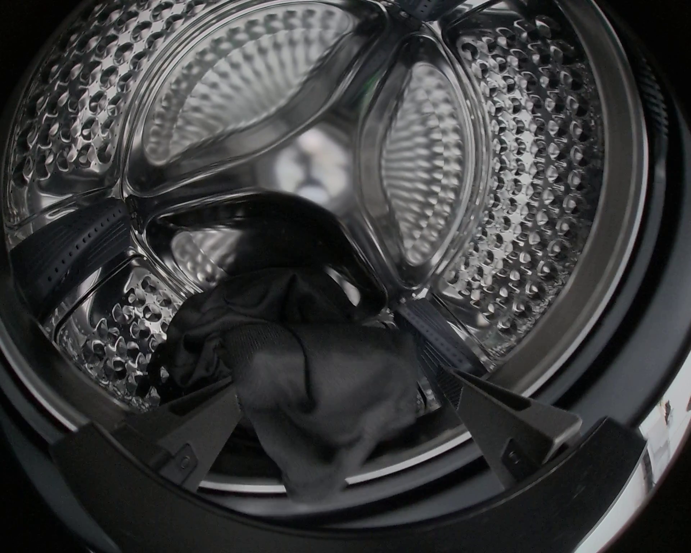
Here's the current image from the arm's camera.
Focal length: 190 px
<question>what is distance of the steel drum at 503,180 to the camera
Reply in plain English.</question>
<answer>The range from the camera to the steel drum at 503,180 is 0.207 m.</answer>
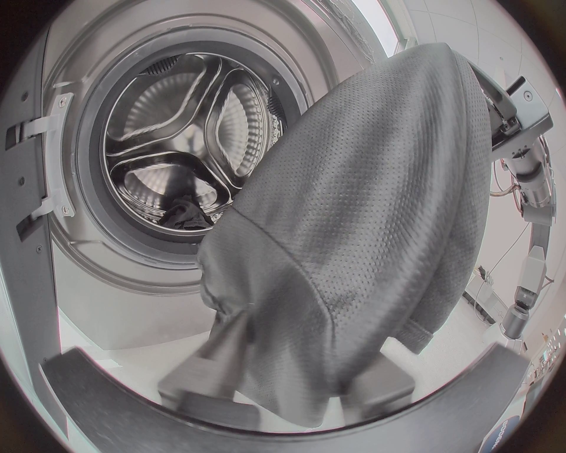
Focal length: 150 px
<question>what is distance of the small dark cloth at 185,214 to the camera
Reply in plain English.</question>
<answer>The range from the camera to the small dark cloth at 185,214 is 0.278 m.</answer>
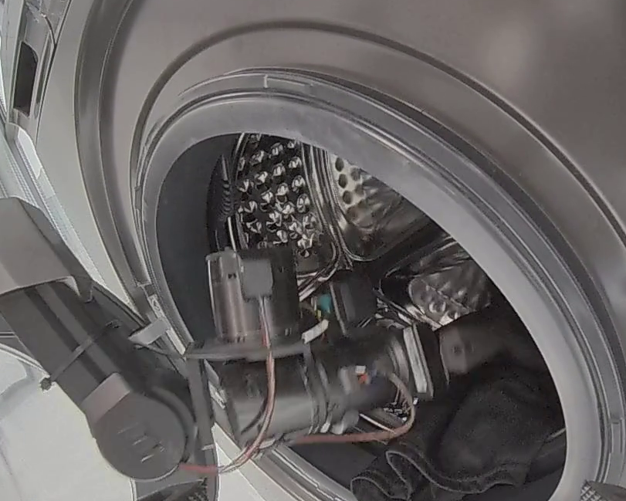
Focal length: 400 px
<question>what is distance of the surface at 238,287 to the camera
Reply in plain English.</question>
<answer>The range from the camera to the surface at 238,287 is 0.222 m.</answer>
